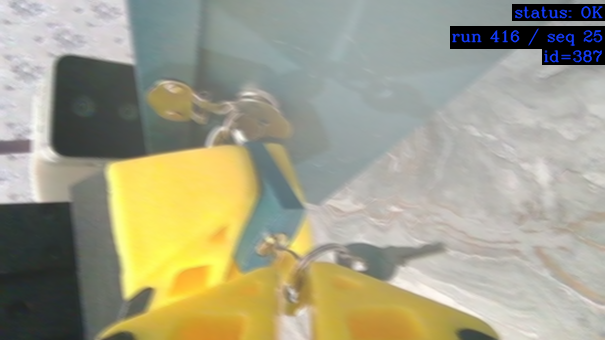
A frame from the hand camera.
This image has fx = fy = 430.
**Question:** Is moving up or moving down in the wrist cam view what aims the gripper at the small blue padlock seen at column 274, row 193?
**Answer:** Up.

